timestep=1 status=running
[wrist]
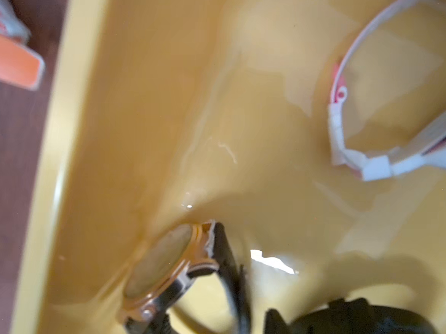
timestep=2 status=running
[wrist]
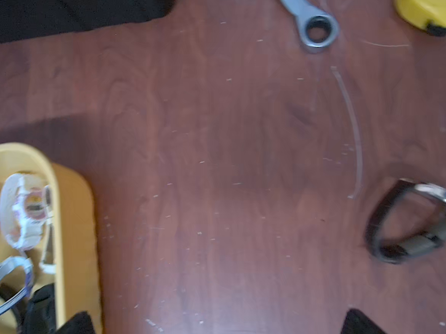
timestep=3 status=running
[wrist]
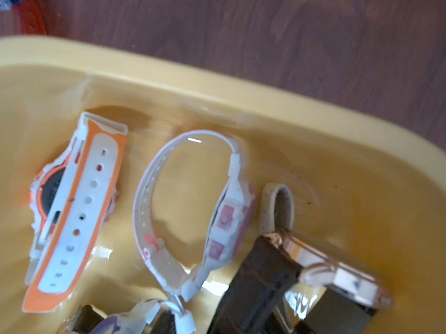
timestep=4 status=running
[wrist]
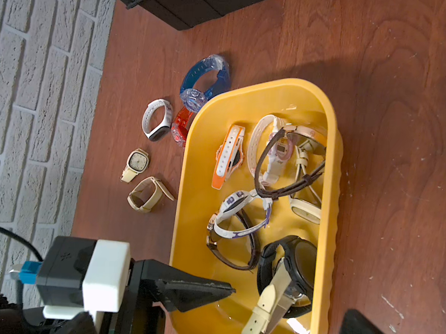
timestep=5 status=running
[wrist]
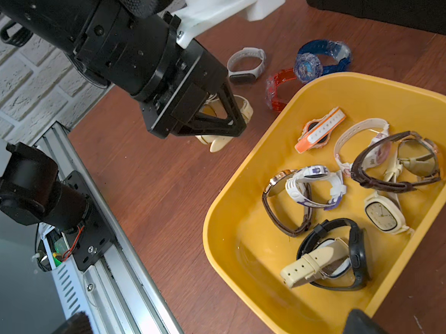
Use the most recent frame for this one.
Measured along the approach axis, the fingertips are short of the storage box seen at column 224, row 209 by 18.1cm.
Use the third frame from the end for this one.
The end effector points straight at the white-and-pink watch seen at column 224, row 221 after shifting 0.0cm right and 3.2cm up.
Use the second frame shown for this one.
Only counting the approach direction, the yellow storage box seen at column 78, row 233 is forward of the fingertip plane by 11.4cm.
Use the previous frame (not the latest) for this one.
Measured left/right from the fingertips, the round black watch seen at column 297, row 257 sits 6.3cm right.
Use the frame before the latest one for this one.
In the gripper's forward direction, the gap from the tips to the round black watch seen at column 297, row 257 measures 10.7cm.
